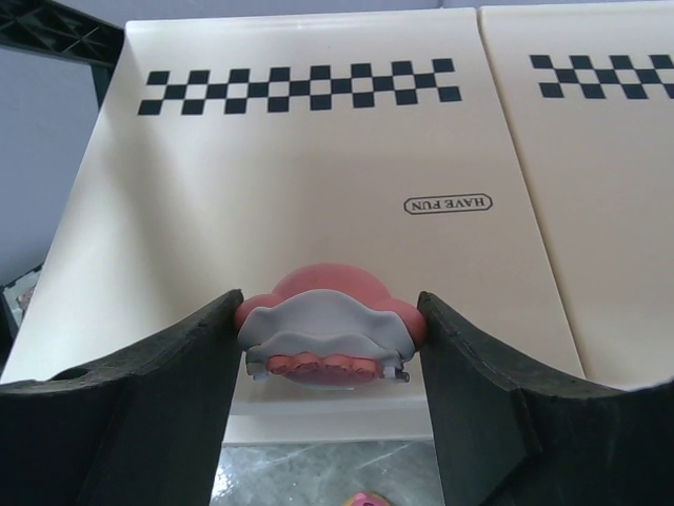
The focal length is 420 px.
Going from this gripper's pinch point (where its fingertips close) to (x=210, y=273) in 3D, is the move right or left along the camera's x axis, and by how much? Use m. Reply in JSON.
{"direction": "left", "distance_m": 0.054}

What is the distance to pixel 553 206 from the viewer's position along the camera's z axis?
7.67 inches

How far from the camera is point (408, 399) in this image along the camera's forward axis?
0.155 metres

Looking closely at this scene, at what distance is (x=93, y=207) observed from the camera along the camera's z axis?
20.2cm

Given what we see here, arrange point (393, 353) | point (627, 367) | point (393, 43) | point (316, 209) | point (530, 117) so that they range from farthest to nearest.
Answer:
point (393, 43)
point (530, 117)
point (316, 209)
point (627, 367)
point (393, 353)

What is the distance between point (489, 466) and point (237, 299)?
9.1 centimetres

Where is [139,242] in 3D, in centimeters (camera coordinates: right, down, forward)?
(-9.6, -0.4, 19.1)

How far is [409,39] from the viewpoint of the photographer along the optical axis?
0.257m

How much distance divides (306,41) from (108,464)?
25.6 centimetres

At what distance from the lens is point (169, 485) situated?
0.084m

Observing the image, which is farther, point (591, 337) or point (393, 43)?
point (393, 43)

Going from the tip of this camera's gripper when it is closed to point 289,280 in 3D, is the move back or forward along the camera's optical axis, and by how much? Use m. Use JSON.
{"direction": "back", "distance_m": 0.020}

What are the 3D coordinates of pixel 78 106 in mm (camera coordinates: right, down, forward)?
(-250, -135, 383)

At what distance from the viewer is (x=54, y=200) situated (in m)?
0.425

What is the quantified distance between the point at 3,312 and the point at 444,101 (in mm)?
464

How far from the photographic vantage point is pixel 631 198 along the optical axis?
0.643 feet

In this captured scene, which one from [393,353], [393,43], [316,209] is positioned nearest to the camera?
[393,353]

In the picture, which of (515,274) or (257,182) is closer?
(515,274)

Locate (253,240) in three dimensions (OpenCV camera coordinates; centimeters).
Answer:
(-4.2, -0.5, 19.1)

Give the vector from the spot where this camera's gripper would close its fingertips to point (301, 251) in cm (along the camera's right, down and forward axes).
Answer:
(-1.4, -1.8, 3.8)

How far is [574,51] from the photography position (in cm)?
25.0

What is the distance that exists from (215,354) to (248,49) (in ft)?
0.704

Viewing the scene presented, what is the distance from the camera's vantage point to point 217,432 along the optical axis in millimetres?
114

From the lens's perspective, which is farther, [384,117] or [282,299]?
[384,117]

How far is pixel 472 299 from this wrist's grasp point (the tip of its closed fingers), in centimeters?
6.3

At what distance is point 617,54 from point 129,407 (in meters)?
0.306

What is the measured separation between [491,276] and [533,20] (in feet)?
0.623
